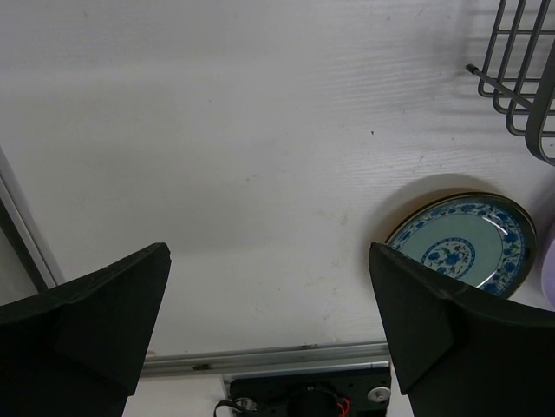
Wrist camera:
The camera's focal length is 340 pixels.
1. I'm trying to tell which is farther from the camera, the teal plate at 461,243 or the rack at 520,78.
the teal plate
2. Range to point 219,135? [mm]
approx. 274 mm
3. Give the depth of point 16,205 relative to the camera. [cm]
approx. 30.1 cm
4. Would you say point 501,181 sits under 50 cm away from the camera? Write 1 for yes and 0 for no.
1
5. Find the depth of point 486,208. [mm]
approx. 298 mm
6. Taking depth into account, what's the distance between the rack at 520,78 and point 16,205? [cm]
approx. 40.2 cm
